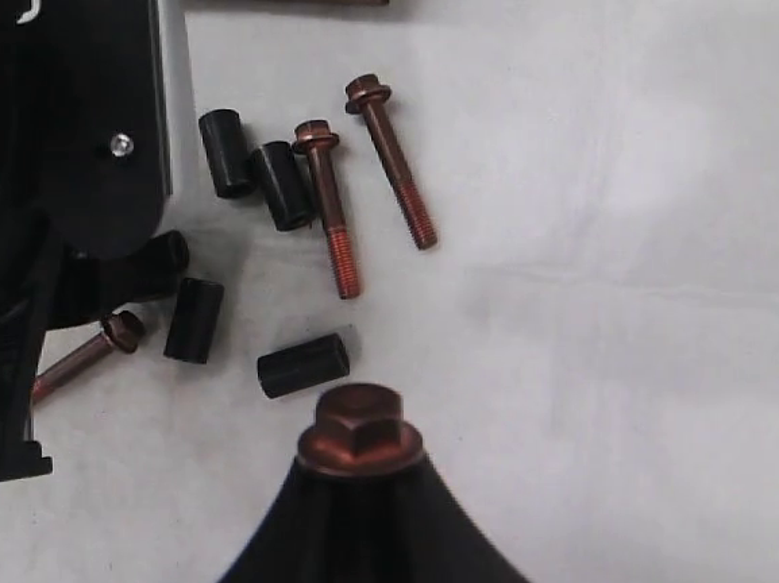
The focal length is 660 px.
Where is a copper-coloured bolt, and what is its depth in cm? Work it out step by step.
Pixel: (369, 95)
Opposite edges: (361, 77), (413, 239)
Size in pixels = √((413 - 361)² + (239 - 77)²) = 170 px
Real size ≈ 6.8 cm
Depth = focal length × real size / size in pixels = 660 × 6.8 / 170 = 26.4 cm
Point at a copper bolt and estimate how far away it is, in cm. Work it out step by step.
Pixel: (315, 138)
Opposite edges: (309, 122), (360, 283)
Size in pixels = √((360 - 309)² + (283 - 122)²) = 169 px
Real size ≈ 6.8 cm
Depth = focal length × real size / size in pixels = 660 × 6.8 / 169 = 26.6 cm
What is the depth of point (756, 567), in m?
0.239
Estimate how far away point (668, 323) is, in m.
0.252
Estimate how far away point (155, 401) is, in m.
0.284
